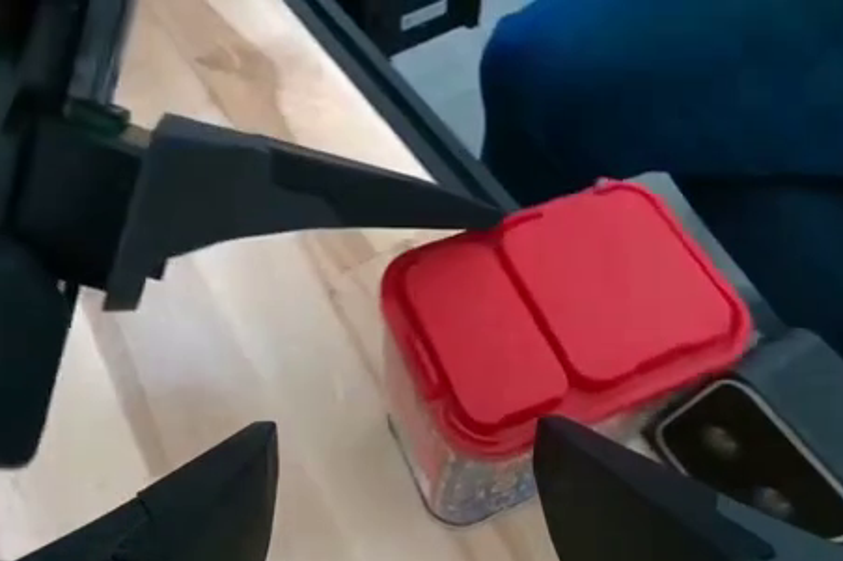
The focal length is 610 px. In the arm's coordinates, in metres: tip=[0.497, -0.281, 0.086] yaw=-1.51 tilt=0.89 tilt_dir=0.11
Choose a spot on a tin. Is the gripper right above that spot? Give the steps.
Tin: pixel (560, 336)
Where the gripper would land: (411, 544)
Offset right in the picture ≈ 0.028 m
Offset up in the picture ≈ 0.019 m
Picture right, in the arm's axes = (cos(yaw), sin(yaw)) = (cos(-1.51), sin(-1.51)) = (0.061, -0.998)
Picture up, in the arm's axes = (-sin(yaw), cos(yaw)) = (0.998, 0.061)
Move = offset right × picture right + offset up × picture up = 0.028 × (0.061, -0.998) + 0.019 × (0.998, 0.061) = (0.021, -0.027) m
New position = tip + move = (0.497, -0.281) + (0.021, -0.027) = (0.518, -0.308) m
Length of the move = √(0.021² + (-0.027)²) = 0.034 m
Lined up (within 0.02 m)? 0.034 ≥ 0.02, so no
